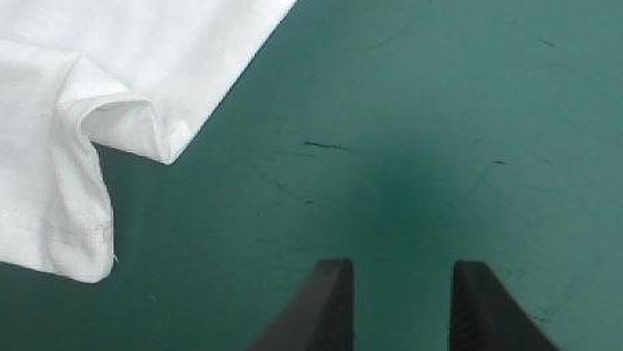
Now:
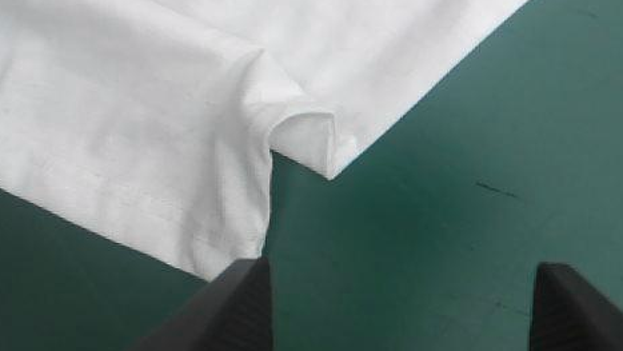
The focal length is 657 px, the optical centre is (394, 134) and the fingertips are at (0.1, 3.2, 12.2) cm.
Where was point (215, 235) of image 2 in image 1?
[65, 232]
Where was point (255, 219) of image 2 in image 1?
[96, 210]
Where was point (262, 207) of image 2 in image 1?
[100, 197]
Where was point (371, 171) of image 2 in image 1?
[210, 150]
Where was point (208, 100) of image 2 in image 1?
[41, 112]
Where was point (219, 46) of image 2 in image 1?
[39, 59]
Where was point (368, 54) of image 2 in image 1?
[185, 44]
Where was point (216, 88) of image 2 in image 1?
[46, 100]
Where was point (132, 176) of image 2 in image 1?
out of view
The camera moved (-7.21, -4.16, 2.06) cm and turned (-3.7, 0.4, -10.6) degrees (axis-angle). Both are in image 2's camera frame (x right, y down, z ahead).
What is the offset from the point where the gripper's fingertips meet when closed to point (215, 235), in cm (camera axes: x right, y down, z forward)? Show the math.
Match in image 1: (65, 232)
Lens distortion: small
With the camera's turn undone = (65, 232) rotated by (3.7, -0.4, 10.6) degrees = (52, 127)
Parallax in x = 52 - 215 = -163 px
Pixels from centre = 52 - 394 = -342 px
Depth = (focal length × move right - pixels from centre × move ahead) / parallax = (657 × (-7.21) - (-342) × 2.06) / (-163) = (-4736.97 - (-704.52)) / (-163) = -4032.45 / (-163) = 24.7 cm
Right of the camera = (x - centre x) × depth / focal length = (215 - 394) × 24.7 / 657 = -6.7 cm
Down from the camera = (y - centre y) × depth / focal length = (235 - 134) × 24.7 / 657 = 3.8 cm
Offset = (right, down, depth) - fingertips = (-6.7, 3.8, 24.7) - (0.1, 3.2, 12.2) = (-6.8, 0.6, 12.5) cm
Is that point where the fingertips would close? no
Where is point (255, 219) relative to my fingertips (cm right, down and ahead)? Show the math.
Match in image 1: (96, 210)
Lens distortion: small
With the camera's turn undone = (96, 210) rotated by (3.7, -0.4, 10.6) degrees = (86, 111)
Parallax in x = 86 - 255 = -169 px
Pixels from centre = 86 - 394 = -308 px
Depth = (focal length × move right - pixels from centre × move ahead) / parallax = (657 × (-7.21) - (-308) × 2.06) / (-169) = (-4736.97 - (-634.48)) / (-169) = -4102.49 / (-169) = 24.3 cm
Right of the camera = (x - centre x) × depth / focal length = (255 - 394) × 24.3 / 657 = -5.1 cm
Down from the camera = (y - centre y) × depth / focal length = (219 - 134) × 24.3 / 657 = 3.1 cm
Offset = (right, down, depth) - fingertips = (-5.1, 3.1, 24.3) - (0.1, 3.2, 12.2) = (-5.2, -0.1, 12.1) cm
Is that point where the fingertips would close? no
